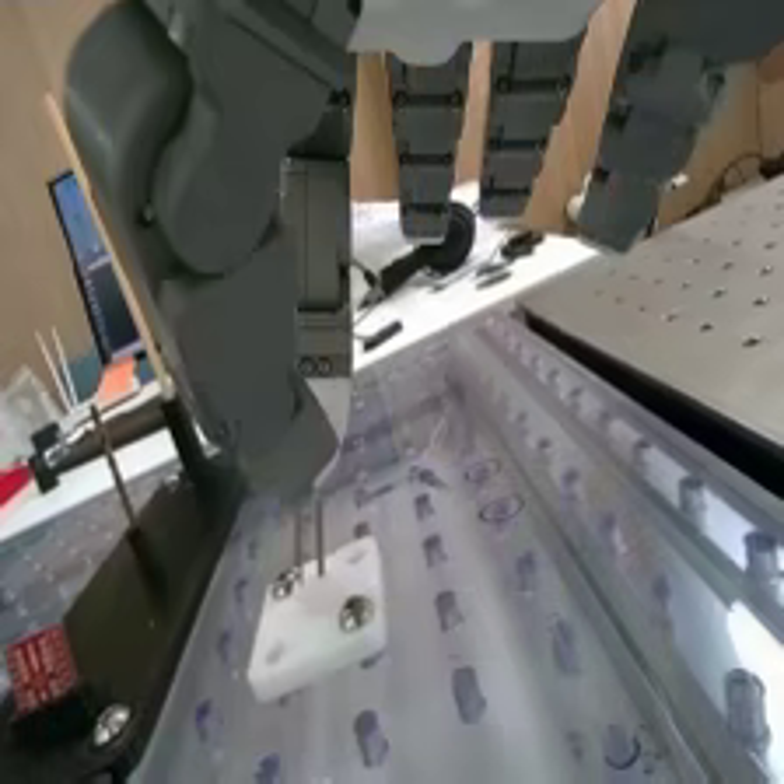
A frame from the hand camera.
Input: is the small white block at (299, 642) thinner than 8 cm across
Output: Yep
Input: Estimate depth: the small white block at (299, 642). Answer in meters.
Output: Approximately 0.14 m
